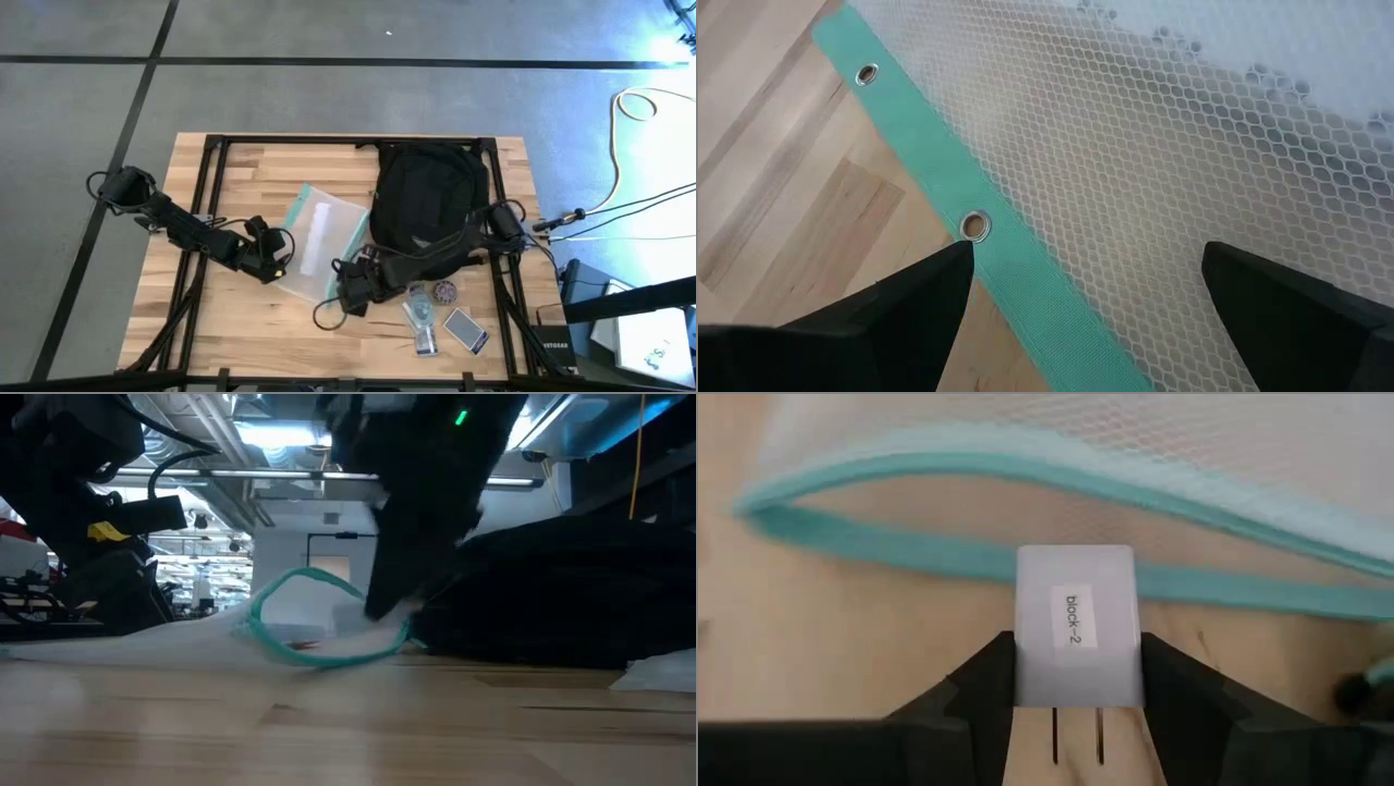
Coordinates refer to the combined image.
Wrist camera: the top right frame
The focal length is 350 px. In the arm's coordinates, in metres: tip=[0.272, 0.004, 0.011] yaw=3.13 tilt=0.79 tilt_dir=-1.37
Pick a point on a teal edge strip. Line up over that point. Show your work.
Teal edge strip: at (943, 186)
Going straight down, the gripper lands at: (1091, 278)
Offset right in the image ≈ -0.067 m
Offset up in the image ≈ 0.045 m
Image right, in the arm's axes = (cos(yaw), sin(yaw)) = (cos(3.13), sin(3.13)) = (-1.000, 0.012)
Image up, in the arm's axes = (-sin(yaw), cos(yaw)) = (-0.012, -1.000)
Move = offset right * image right + offset up * image up = -0.067 * (-1.000, 0.012) + 0.045 * (-0.012, -1.000) = (0.066, -0.046) m
Target = tip + move = (0.272, 0.004) + (0.066, -0.046) = (0.338, -0.042) m
Length of the move = sqrt(0.066^2 + (-0.046)^2) = 0.080 m
Lined up already (within 0.02 m)? 0.080 >= 0.02, so no
